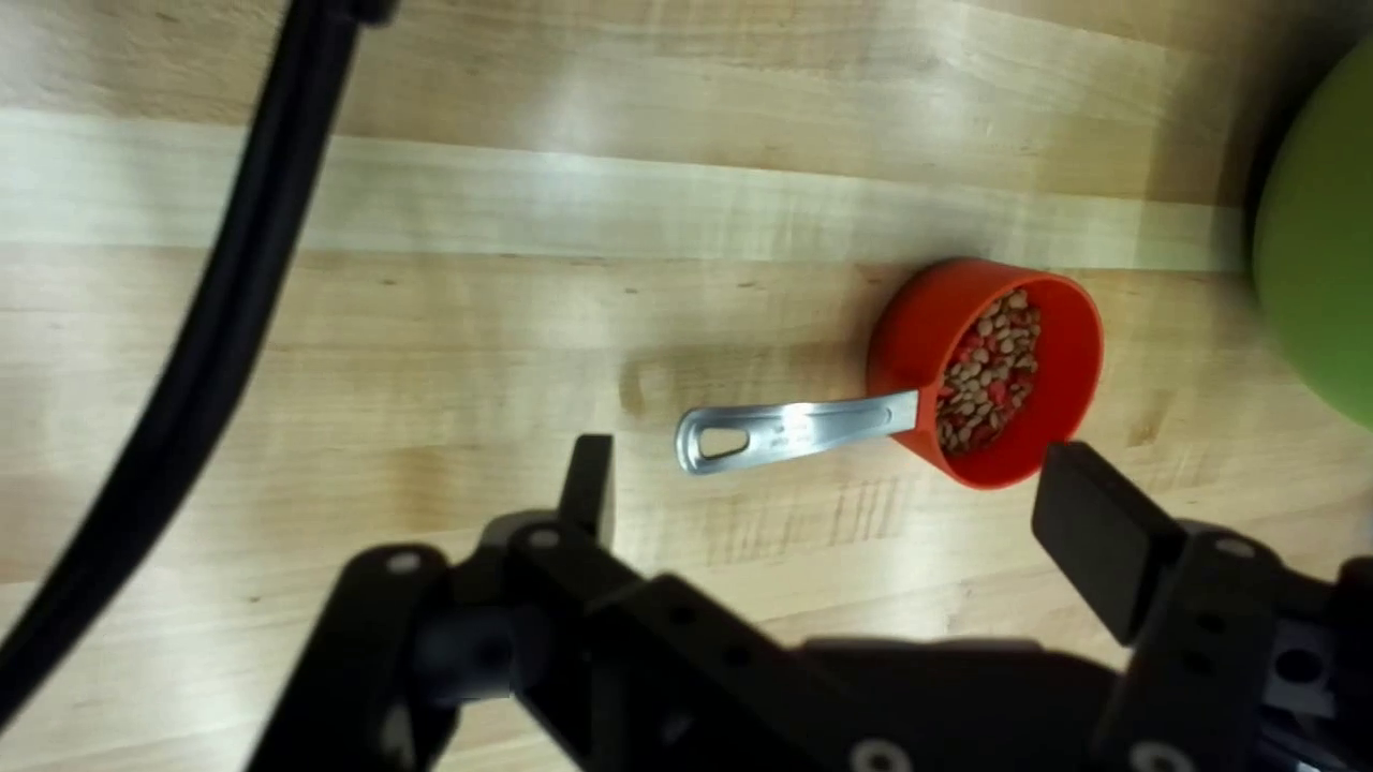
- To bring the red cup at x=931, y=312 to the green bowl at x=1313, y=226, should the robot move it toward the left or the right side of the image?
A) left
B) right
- B
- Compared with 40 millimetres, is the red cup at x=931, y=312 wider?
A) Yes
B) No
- A
